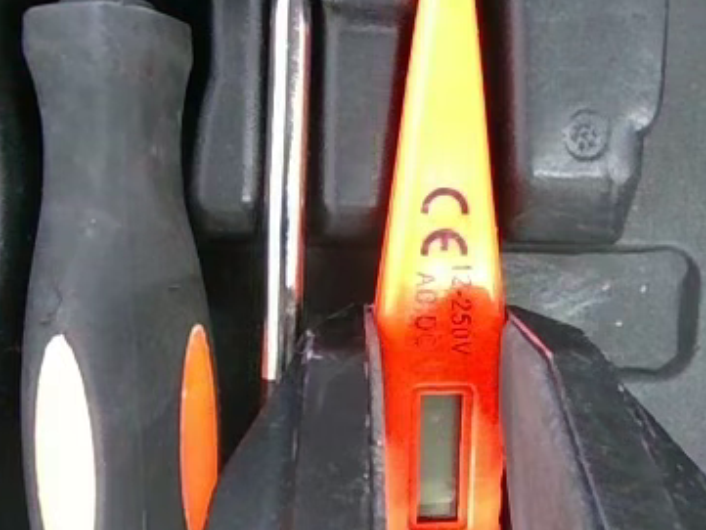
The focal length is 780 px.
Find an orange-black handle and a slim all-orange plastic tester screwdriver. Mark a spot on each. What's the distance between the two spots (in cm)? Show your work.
Orange-black handle: at (120, 397), depth ≈ 8.6 cm
Slim all-orange plastic tester screwdriver: at (441, 290), depth ≈ 9.2 cm
Difference across the image ≈ 3.8 cm
Depth difference = 9.2 - 8.6 = 0.6 cm
Straight-line distance = sqrt(difference across the image^2 + depth difference^2) = sqrt(3.8^2 + 0.6^2) = 3.8 cm
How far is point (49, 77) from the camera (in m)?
0.086
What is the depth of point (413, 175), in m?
0.091
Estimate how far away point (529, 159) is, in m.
0.091
